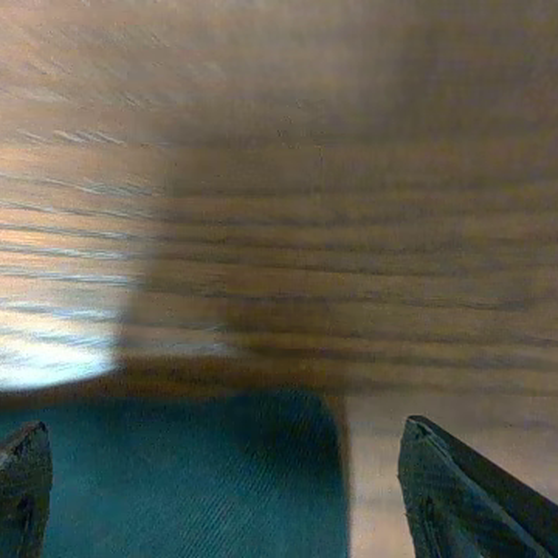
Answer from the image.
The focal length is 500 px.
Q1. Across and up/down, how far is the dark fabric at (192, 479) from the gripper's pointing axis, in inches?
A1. 0.3 inches to the left and 0.9 inches down.

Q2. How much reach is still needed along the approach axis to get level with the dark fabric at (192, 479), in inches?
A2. 0.7 inches.

